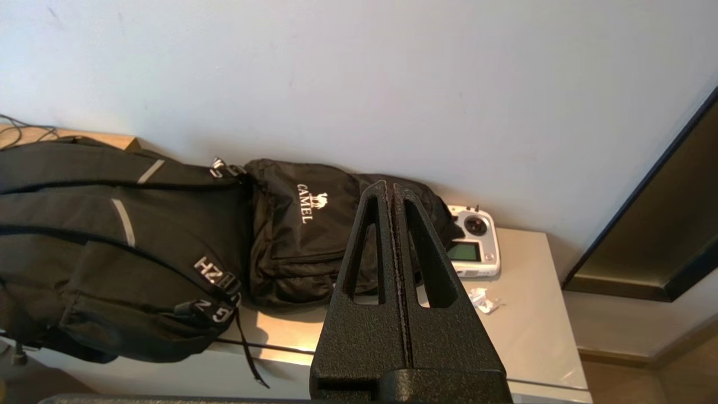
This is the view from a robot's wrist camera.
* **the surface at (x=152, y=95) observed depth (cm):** 68.4
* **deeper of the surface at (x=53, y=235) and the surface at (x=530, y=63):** surface at (x=530, y=63)
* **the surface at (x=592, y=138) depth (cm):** 62.9
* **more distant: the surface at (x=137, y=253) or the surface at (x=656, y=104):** surface at (x=656, y=104)
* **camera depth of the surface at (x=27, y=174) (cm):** 52.5
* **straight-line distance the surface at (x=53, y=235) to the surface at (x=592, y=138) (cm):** 84.5
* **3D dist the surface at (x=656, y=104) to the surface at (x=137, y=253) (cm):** 81.8
